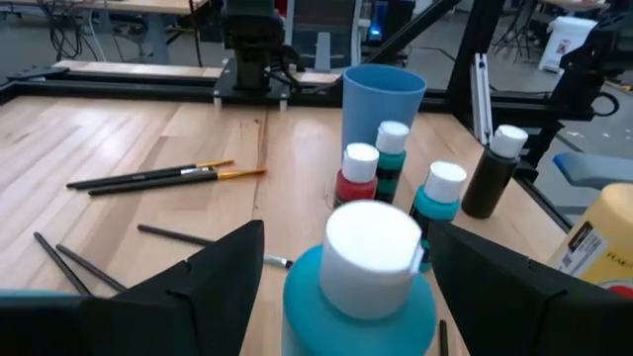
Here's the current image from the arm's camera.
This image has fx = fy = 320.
Please say if the red bottle located at <357, 181> is on the left or right of the tool.
Answer:
Right.
How far forward of the tool tip is the red bottle located at <357, 181>, along the tool axis?
Answer:
About 14 centimetres.
How far off is the blue bottle located at <359, 305> from whoever took this picture?
Answer:
About 9 centimetres.
Quick one: fingertip distance to the white cap located at <372, 250>?
Answer:
About 3 centimetres.
